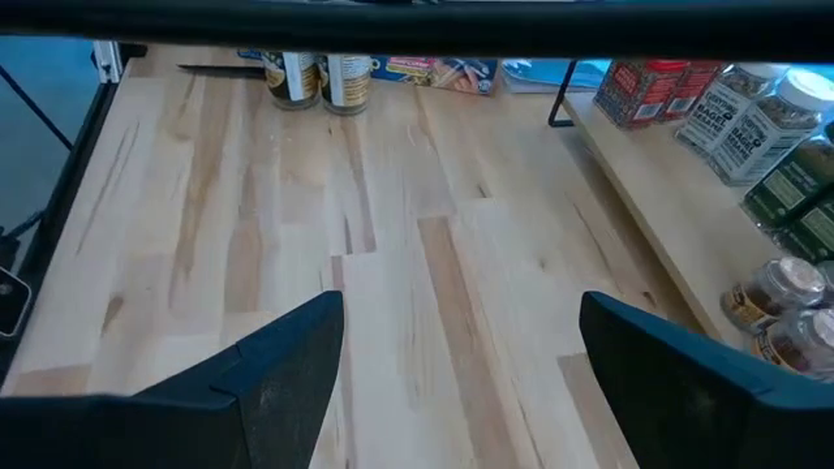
Q1. Robot, how far up or down in your own frame do you need to shift to line up with the white-lidded spice jar at pixel [779, 119]? A rough figure will do. Spell it out.
A1. two centimetres up

Q2. Is the tool tip left of the green-lidded jar at pixel [786, 193]? Write 1 for yes and 0 for no.
A2. 1

Q3. Looking at the gripper, is the boxy red-lidded spice tin at pixel [639, 85] off to its left or its right?
A3. right

Q4. Along the direction of approach, how far does the white-lidded spice jar at pixel [779, 119] lie ahead of the tips? A rough figure will do. Spell it out.
A4. thirty centimetres

Q5. Is the white-lidded spice jar at pixel [779, 119] found on the right side of the jaws from the camera's view? Write 1 for yes and 0 for no.
A5. 1

Q6. Let me know the depth of the boxy red-lidded spice tin at pixel [639, 85]. A rough figure will do. Spell it out.
A6. forty-four centimetres

